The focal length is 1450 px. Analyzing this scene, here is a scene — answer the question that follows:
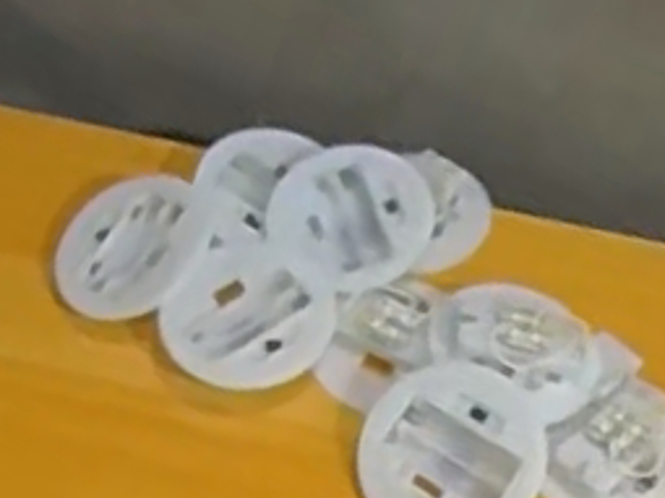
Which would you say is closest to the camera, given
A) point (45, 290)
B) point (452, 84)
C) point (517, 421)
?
point (517, 421)

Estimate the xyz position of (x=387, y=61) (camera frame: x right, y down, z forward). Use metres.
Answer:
(0.025, -0.087, 0.669)

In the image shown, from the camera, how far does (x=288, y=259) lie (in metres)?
0.587

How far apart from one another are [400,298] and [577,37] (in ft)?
0.480

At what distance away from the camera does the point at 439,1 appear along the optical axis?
2.088 feet

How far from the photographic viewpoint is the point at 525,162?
2.256ft

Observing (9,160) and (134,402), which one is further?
(9,160)

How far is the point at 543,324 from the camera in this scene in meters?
0.561

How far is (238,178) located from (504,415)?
163 millimetres

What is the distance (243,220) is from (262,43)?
0.123m

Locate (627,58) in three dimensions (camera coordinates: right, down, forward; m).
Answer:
(0.128, -0.083, 0.629)

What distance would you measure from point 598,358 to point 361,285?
96mm

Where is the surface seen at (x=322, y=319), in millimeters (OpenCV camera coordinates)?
(-4, 27, 566)

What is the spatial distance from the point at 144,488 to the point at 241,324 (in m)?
0.077

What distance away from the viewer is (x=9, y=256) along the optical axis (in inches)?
23.94

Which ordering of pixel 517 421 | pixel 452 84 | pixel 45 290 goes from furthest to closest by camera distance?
pixel 452 84 → pixel 45 290 → pixel 517 421

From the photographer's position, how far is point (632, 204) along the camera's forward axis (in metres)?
0.684

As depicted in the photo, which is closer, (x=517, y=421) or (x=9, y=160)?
(x=517, y=421)

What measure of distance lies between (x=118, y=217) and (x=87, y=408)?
0.281 ft

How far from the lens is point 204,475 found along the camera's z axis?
53.8cm

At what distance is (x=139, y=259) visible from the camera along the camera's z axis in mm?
591

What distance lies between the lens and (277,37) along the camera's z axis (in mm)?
683
